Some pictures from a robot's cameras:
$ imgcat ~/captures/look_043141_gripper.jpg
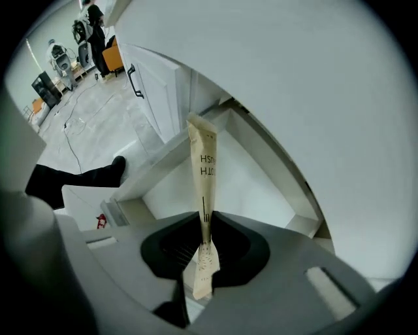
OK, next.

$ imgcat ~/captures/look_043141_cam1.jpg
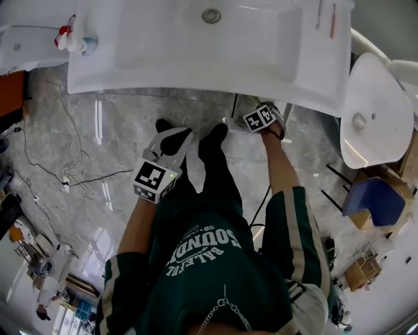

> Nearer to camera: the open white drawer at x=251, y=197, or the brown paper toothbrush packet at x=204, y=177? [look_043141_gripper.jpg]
brown paper toothbrush packet
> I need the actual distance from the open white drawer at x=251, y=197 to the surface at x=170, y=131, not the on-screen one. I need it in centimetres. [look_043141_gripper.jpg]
23.4
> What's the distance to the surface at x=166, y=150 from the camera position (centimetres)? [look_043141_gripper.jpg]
11.2
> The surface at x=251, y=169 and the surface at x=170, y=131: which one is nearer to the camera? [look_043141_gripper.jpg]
surface at x=251, y=169
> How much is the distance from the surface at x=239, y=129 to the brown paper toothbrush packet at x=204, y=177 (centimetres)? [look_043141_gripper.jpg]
9.4
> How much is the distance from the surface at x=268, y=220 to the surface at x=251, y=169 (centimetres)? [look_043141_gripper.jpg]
10.2
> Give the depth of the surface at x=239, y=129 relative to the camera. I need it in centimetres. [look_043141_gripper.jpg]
14.1
